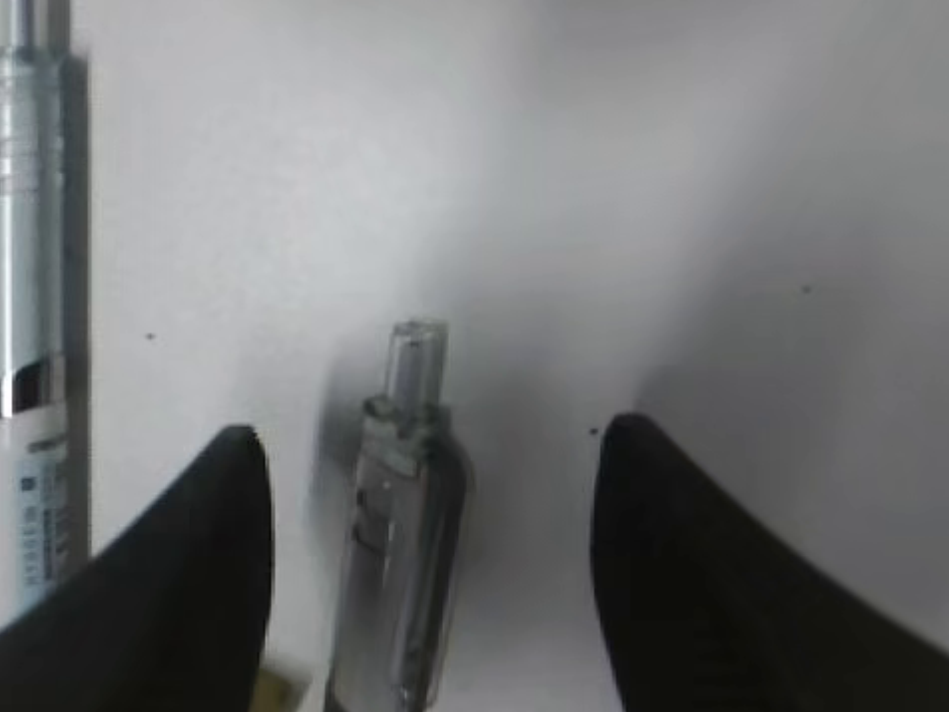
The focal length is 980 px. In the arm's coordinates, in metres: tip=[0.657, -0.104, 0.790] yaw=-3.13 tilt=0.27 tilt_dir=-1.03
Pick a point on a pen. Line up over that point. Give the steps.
Pen: at (393, 553)
Spot straight below the gripper: (436, 489)
Gap right in the picture ≈ -0.005 m
Gap up in the picture ≈ -0.008 m
Picture right, in the arm's axes = (cos(yaw), sin(yaw)) = (cos(-3.13), sin(-3.13)) = (-1.000, -0.012)
Picture up, in the arm's axes = (-sin(yaw), cos(yaw)) = (0.012, -1.000)
Move = gap right × picture right + gap up × picture up = -0.005 × (-1.000, -0.012) + (-0.008) × (0.012, -1.000) = (0.005, 0.008) m
Target = tip + move = (0.657, -0.104) + (0.005, 0.008) = (0.662, -0.096) m
Distance to move = √(0.005² + 0.008²) = 0.009 m
Lined up to begin with (within 0.02 m)? 0.009 < 0.02, so yes
